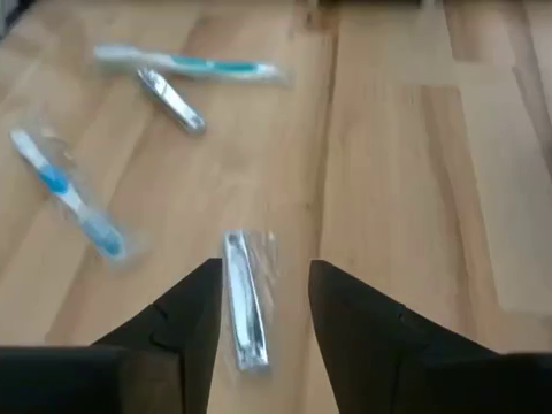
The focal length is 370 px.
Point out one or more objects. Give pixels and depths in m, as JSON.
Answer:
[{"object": "silvery wrapped packet", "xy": [243, 305], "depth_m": 0.191}]

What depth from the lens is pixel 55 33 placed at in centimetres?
35.2

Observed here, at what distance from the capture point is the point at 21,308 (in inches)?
7.68

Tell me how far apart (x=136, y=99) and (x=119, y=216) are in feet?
0.38

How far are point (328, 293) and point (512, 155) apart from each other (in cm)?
22.7

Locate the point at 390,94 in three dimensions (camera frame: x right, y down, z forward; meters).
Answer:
(0.086, -0.085, 0.294)

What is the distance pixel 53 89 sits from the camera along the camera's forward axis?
303 mm

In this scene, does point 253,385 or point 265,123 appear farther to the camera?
point 265,123

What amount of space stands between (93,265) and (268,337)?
0.11 m

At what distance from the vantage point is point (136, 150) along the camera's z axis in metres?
0.26

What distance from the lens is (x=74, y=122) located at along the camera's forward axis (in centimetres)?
27.9

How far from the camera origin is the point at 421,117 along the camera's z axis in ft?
0.92

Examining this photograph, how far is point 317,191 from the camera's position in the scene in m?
0.24

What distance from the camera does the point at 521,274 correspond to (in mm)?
212

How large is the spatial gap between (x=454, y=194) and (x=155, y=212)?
0.19 metres

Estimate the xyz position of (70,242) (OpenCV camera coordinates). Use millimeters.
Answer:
(-128, 22, 219)

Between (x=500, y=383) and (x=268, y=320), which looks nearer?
(x=500, y=383)

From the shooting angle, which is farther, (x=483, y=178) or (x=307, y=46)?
(x=307, y=46)
